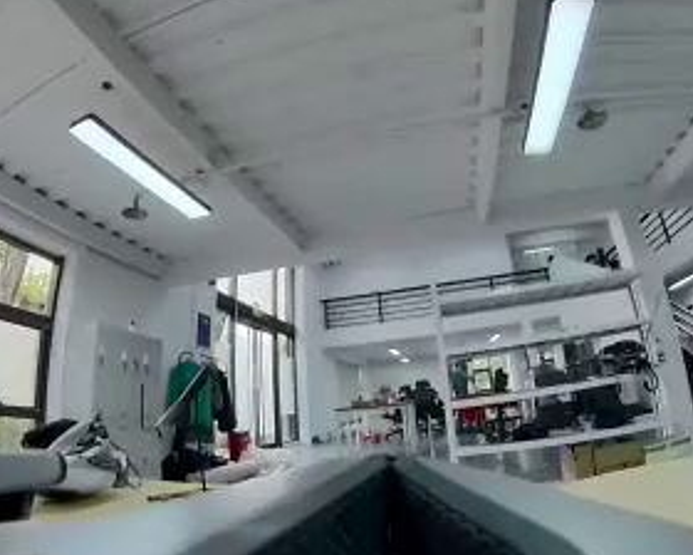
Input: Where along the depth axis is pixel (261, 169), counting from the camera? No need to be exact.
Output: 293 centimetres or so.
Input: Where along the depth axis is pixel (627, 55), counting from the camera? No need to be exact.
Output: 173 centimetres or so.
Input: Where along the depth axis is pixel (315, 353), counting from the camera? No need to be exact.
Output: 623 centimetres or so.
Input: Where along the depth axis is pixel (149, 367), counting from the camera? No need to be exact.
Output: 355 centimetres or so.
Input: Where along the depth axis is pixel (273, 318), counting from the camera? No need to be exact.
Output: 588 centimetres or so.
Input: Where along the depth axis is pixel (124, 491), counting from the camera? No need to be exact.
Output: 138 centimetres or so.
